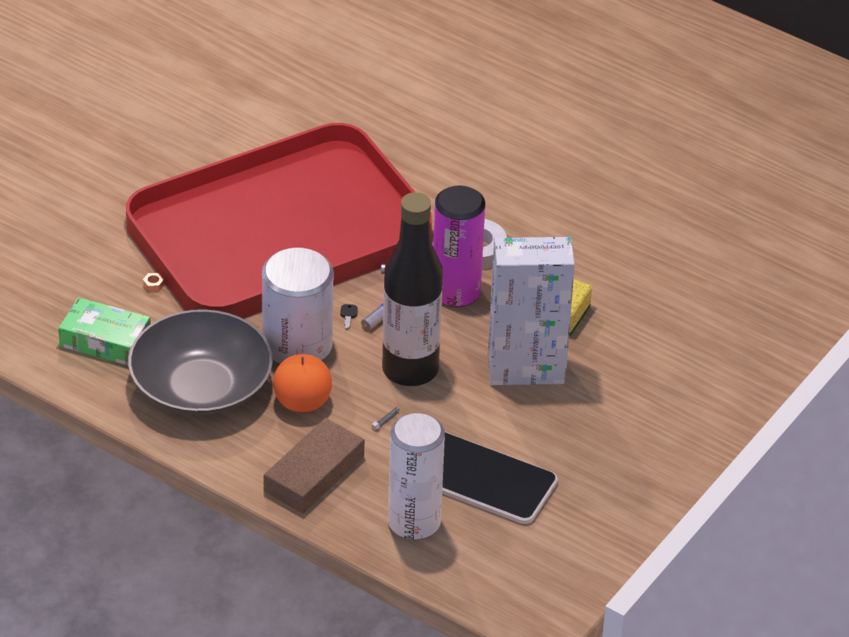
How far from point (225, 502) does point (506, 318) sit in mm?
345

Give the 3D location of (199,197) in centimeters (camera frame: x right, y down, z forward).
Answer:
(-24.8, -13.4, 378.4)

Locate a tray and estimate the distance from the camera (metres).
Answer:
(269,214), 3.766 metres

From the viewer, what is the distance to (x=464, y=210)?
3584 millimetres

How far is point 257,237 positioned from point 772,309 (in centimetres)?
56.4

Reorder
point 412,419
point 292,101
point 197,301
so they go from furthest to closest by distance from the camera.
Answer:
point 292,101, point 197,301, point 412,419

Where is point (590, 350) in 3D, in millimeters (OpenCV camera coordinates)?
(176, 34, 3630)

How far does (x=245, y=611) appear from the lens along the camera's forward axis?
4.154m

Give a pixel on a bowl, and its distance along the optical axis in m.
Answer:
(200, 362), 3.596 m

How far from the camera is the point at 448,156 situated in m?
3.850

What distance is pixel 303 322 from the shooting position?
11.646ft

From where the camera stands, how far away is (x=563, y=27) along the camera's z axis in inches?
158.26

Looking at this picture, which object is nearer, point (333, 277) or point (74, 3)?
point (333, 277)

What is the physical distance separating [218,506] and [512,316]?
358 millimetres

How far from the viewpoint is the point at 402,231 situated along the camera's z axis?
136.32 inches

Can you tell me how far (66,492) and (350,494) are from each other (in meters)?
0.898

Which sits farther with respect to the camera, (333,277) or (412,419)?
(333,277)

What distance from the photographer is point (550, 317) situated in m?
3.524

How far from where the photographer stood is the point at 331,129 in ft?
12.617
